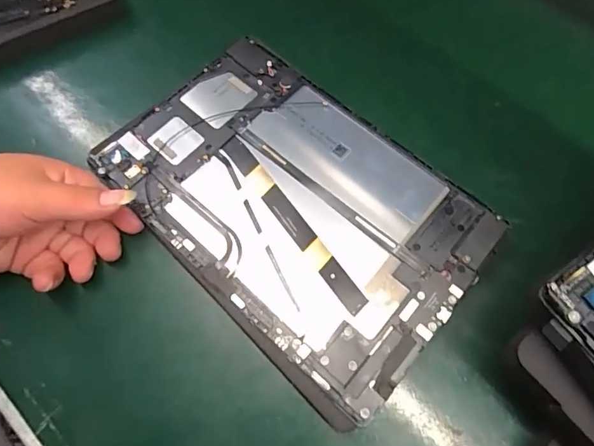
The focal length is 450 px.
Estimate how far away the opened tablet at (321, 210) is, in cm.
29.2
